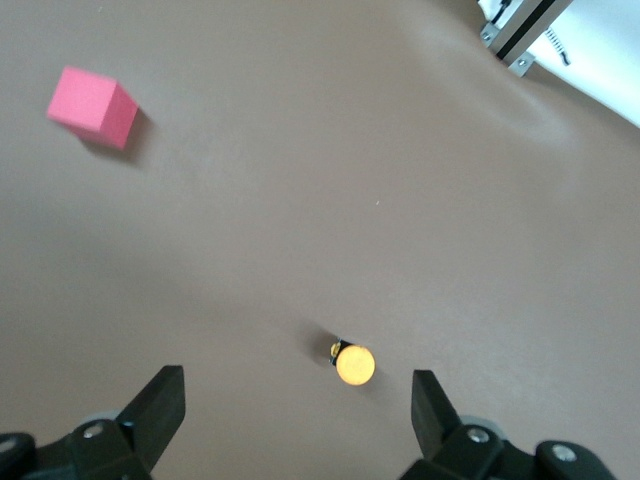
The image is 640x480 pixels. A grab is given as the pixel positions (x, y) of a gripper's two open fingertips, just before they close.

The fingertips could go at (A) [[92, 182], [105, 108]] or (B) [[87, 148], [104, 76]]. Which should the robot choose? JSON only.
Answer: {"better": "B", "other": "finger_hits_object"}

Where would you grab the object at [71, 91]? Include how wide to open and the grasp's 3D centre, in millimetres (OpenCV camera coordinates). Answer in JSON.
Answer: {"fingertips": [[94, 149], [102, 75]], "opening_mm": 90, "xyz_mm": [-259, -152, 443]}

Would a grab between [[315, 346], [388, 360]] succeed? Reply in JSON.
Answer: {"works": true}

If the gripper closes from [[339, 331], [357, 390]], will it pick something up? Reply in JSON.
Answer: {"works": true}

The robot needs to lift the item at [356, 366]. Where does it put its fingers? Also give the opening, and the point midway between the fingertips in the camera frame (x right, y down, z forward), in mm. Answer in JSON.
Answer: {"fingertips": [[329, 376], [372, 343]], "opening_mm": 58, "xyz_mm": [30, 124, 414]}

